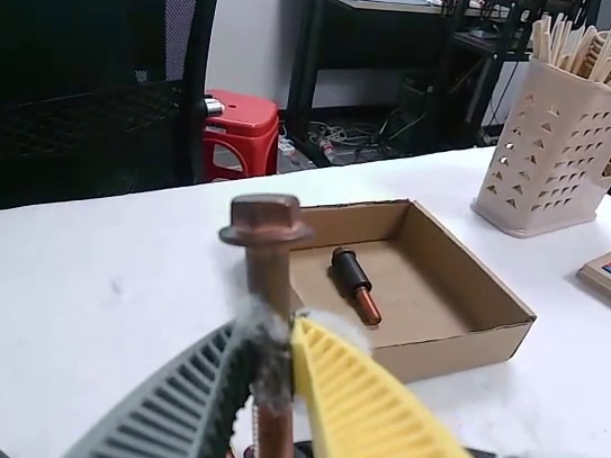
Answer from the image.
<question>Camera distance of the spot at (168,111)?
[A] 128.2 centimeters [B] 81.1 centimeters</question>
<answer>[B] 81.1 centimeters</answer>
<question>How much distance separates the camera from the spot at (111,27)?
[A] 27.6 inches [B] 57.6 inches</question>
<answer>[A] 27.6 inches</answer>
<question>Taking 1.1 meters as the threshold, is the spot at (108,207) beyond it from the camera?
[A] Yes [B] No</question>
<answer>[B] No</answer>
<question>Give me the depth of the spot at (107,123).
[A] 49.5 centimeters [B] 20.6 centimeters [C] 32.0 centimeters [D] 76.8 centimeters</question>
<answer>[D] 76.8 centimeters</answer>
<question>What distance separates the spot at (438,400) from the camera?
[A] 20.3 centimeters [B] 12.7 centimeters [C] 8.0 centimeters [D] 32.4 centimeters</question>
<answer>[D] 32.4 centimeters</answer>
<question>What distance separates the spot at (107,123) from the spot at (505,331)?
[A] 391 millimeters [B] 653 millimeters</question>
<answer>[B] 653 millimeters</answer>
